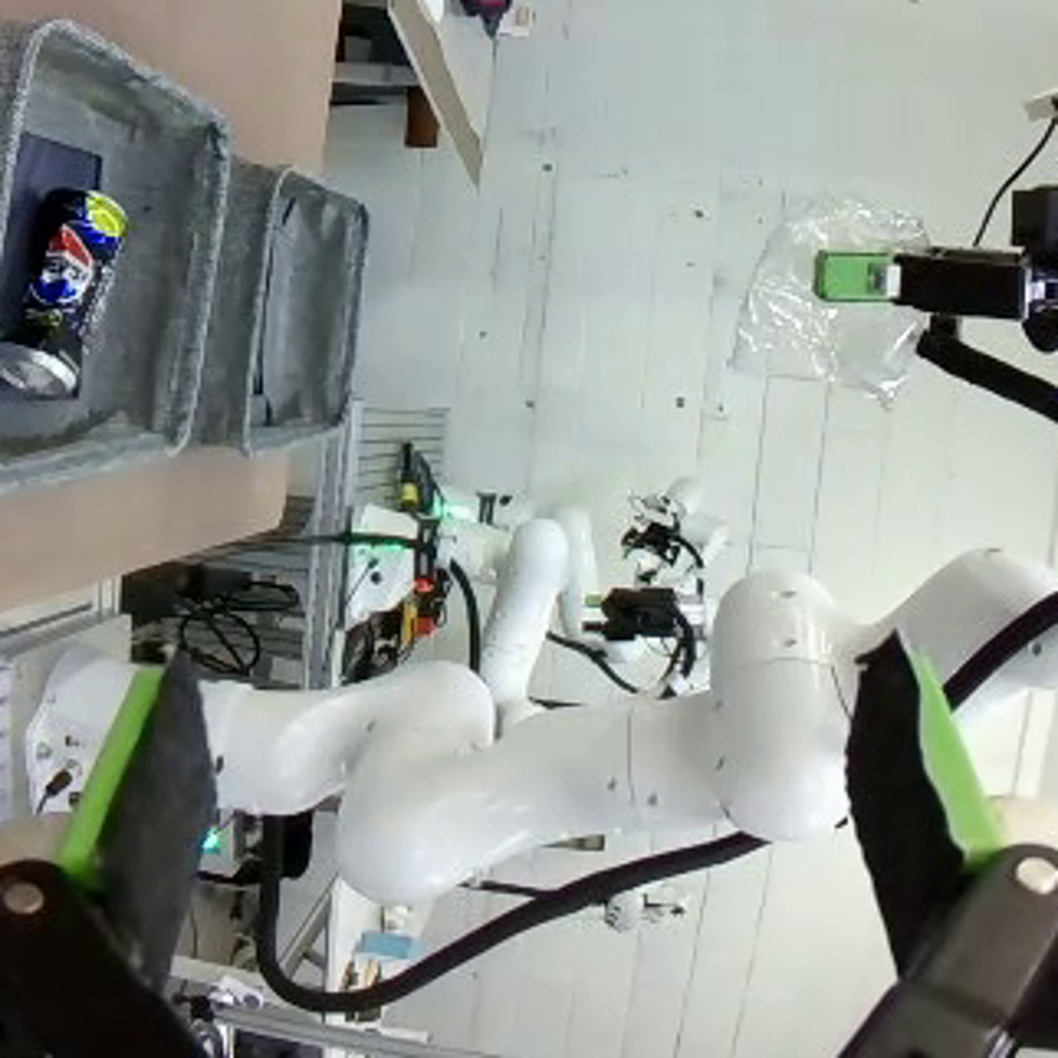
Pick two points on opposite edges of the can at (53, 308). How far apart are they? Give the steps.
True size: about 12.2 cm
Opposite edges: (27, 395), (90, 191)
Size in pixels = sqrt((90 - 27)^2 + (395 - 191)^2) = 214 px
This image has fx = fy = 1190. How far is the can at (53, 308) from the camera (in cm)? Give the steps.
Distance = focal length * true size / size in pixels = 1190 * 12.2 / 214 = 67.8 cm
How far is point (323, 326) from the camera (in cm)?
113.1
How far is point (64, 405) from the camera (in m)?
0.716
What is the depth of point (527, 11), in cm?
372.7
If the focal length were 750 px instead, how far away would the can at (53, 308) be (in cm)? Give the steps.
Distance = focal length * true size / size in pixels = 750 * 12.2 / 214 = 42.8 cm
